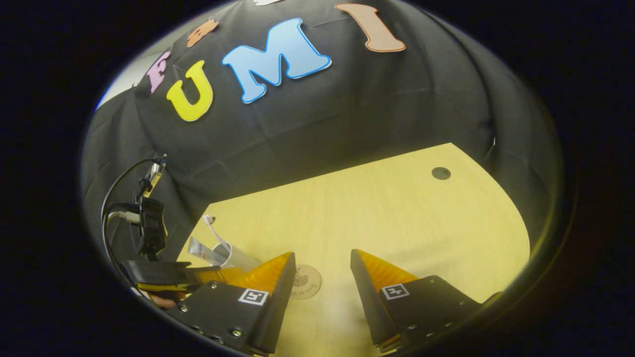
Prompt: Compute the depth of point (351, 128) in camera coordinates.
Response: Approximately 19.0 inches.

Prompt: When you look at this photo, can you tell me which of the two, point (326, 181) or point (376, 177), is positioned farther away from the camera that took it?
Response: Point (326, 181).

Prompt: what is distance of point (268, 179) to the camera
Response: Approximately 29.0 inches.

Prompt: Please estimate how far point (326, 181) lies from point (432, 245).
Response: Approximately 14.9 inches.

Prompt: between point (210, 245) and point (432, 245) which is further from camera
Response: Point (210, 245).

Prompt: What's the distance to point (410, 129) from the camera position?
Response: Approximately 17.0 inches.

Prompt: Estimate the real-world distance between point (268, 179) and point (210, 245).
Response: Approximately 16.6 inches.

